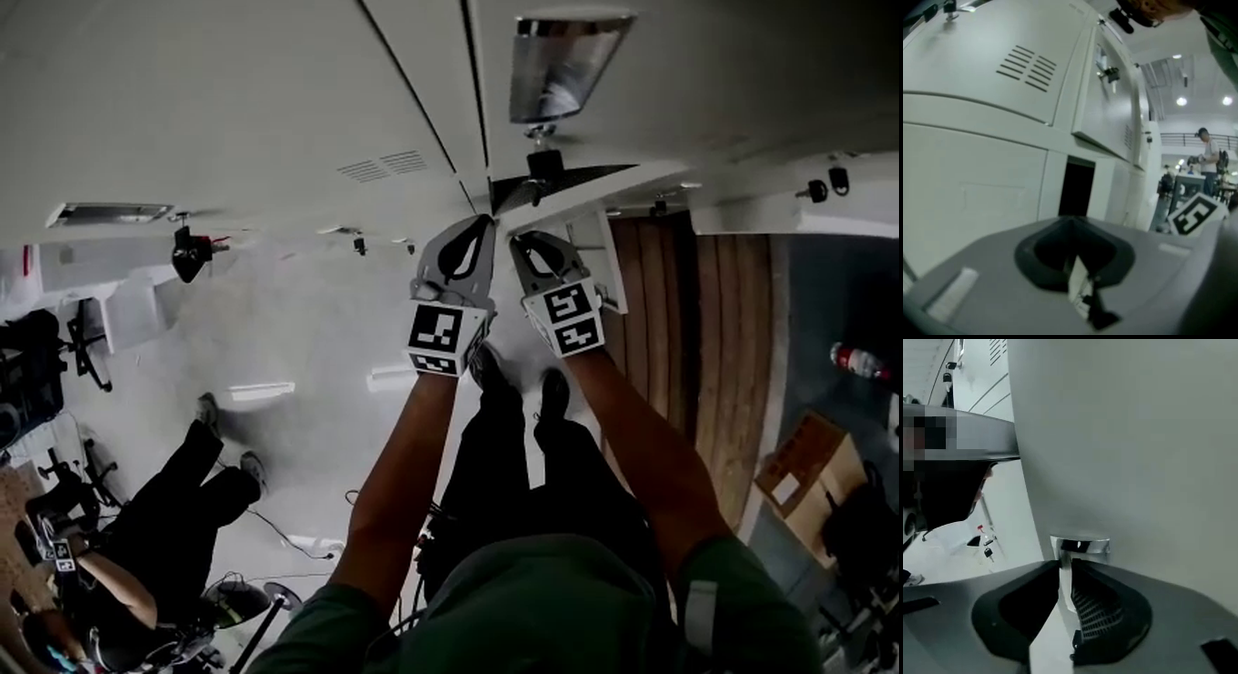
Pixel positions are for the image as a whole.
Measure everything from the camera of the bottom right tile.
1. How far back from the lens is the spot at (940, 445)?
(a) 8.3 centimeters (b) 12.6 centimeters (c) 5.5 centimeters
(c) 5.5 centimeters
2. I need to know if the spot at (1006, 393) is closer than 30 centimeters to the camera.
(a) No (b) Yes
(b) Yes
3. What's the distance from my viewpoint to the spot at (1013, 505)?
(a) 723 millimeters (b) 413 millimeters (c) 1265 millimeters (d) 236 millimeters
(d) 236 millimeters
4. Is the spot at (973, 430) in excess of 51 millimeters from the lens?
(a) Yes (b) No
(a) Yes
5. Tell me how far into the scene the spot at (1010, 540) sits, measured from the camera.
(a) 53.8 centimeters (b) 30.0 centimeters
(b) 30.0 centimeters
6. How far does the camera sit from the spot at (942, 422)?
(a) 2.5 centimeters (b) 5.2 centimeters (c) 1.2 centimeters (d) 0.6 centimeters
(b) 5.2 centimeters
